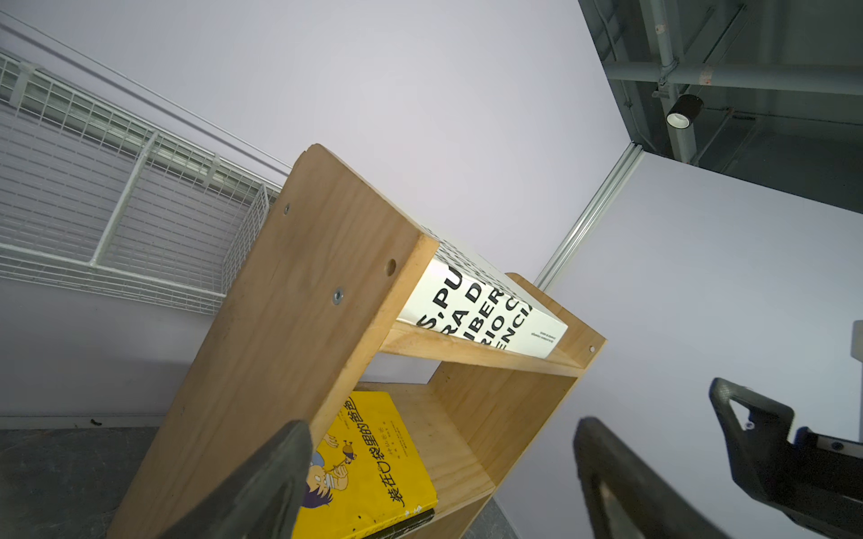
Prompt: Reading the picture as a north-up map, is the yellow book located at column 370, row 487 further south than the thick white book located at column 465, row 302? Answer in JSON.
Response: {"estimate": "yes"}

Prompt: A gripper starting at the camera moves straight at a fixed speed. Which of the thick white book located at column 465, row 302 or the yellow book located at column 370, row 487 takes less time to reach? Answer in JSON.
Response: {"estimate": "the thick white book"}

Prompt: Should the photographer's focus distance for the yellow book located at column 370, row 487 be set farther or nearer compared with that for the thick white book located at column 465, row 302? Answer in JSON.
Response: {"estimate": "farther"}

